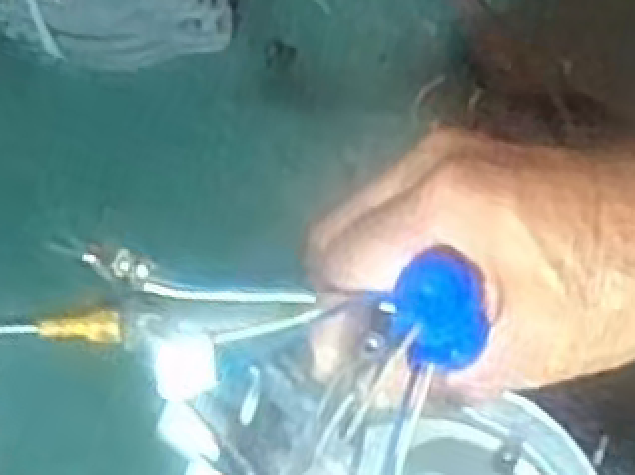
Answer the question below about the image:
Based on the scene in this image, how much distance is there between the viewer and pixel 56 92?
680mm

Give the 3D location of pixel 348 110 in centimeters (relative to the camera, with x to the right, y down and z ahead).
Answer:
(1.7, -6.8, 67.8)

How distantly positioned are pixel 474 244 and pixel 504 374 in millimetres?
45

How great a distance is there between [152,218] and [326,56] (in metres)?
0.130

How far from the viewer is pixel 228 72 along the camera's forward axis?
2.243 ft

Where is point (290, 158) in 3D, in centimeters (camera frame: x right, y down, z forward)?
(-1.4, -4.2, 67.4)

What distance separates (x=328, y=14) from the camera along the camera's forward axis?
698mm

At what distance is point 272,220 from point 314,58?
0.094 m

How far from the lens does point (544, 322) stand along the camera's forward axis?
0.387 metres

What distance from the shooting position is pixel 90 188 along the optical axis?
66.9 cm

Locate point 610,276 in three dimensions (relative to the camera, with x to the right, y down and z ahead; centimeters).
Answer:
(8.6, 1.1, 38.0)

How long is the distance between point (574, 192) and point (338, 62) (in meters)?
0.322

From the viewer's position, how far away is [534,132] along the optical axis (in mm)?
682

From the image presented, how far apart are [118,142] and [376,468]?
30.7 cm

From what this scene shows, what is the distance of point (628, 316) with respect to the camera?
0.385 m

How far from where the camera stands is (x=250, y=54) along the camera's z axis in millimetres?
687

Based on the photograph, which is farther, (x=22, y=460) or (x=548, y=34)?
(x=548, y=34)

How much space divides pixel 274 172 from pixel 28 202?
0.132 m

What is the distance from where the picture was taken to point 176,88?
2.235 feet
